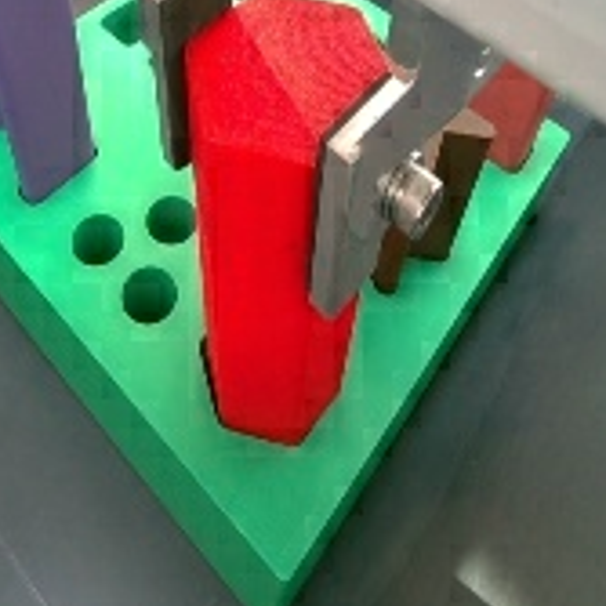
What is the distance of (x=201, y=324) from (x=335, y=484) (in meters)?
0.068

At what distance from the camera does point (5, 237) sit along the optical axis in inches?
8.75

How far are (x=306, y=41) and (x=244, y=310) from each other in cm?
5.3

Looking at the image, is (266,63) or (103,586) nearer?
(266,63)

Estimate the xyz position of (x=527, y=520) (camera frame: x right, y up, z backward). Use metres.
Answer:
(0.069, -0.051, -0.182)

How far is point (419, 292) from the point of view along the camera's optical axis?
0.237m

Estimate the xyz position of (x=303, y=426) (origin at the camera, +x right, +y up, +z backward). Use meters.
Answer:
(0.000, -0.031, -0.188)

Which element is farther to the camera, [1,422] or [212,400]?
[1,422]

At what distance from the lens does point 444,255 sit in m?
0.244

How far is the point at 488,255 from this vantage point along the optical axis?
252 millimetres

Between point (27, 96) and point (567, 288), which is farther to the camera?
point (567, 288)

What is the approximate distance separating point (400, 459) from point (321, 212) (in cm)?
13.4

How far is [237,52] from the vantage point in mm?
133

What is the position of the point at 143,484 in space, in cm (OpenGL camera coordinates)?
(-6.8, -5.8, -23.3)

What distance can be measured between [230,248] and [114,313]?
93 millimetres

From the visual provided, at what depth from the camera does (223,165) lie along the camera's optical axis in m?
0.122

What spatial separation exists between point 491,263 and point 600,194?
0.094m

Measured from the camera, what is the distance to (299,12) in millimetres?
143

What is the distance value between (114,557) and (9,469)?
0.056 m

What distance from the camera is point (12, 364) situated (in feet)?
0.822

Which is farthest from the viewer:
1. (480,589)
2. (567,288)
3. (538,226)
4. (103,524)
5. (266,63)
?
(538,226)

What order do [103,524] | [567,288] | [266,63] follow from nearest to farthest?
[266,63], [103,524], [567,288]

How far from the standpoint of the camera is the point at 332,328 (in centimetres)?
16.2
